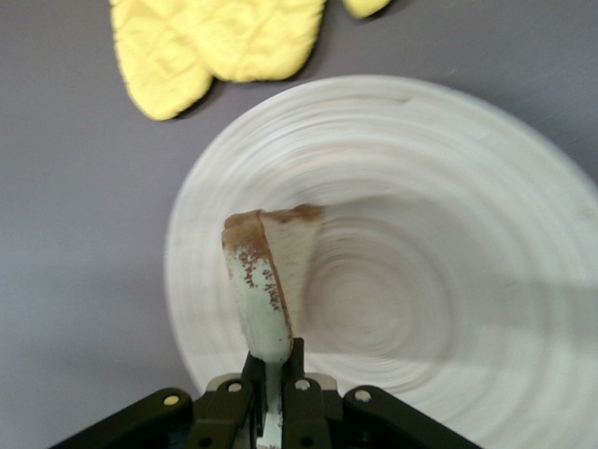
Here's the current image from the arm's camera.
Say the depth of the toast near (271, 281). Report lengths in cm. 13.0 centimeters
I'd like the distance from the camera to the plate near (448, 281). Report lengths in cm. 23.9 centimeters
Give me the depth of the surface at (401, 383). Report lengths in cm. 25.5 centimeters
